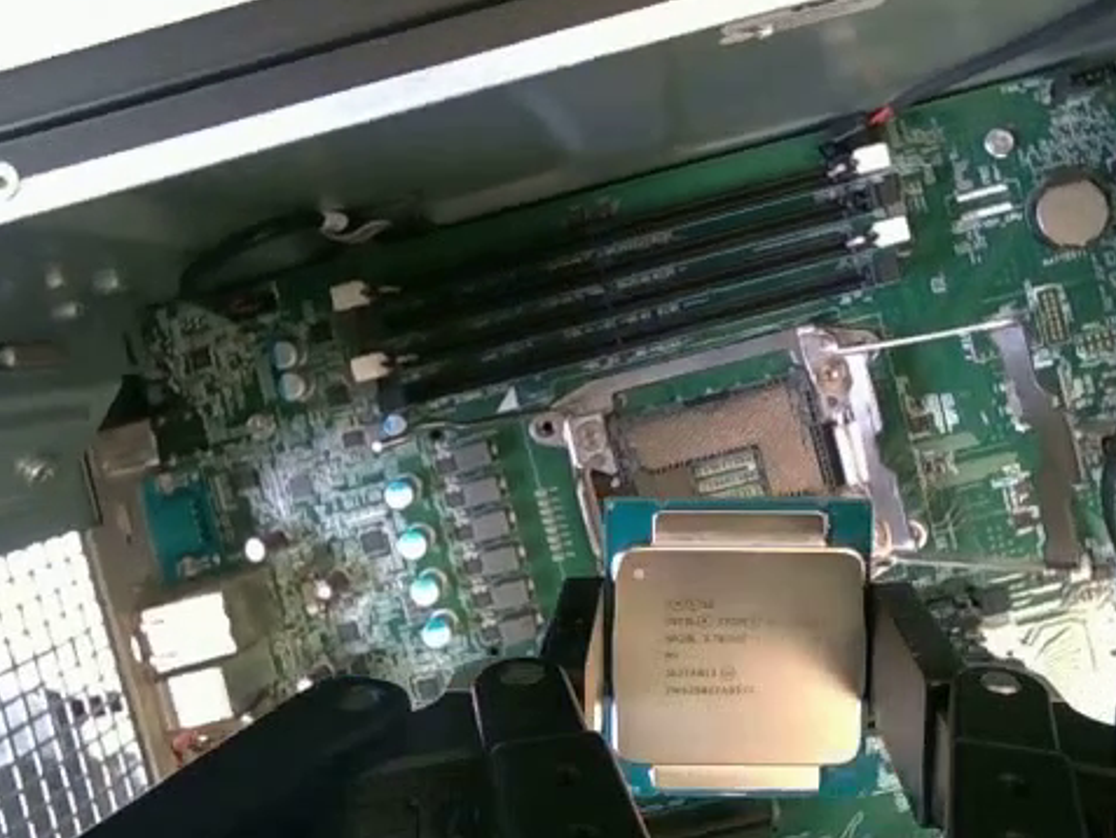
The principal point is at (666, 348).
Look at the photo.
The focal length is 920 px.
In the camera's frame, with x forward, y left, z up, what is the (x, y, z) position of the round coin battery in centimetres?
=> (26.2, -11.3, 3.9)
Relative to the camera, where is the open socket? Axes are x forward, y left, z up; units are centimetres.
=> (26.4, -1.8, -2.6)
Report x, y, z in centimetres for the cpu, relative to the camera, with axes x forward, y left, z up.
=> (13.6, -1.0, -4.5)
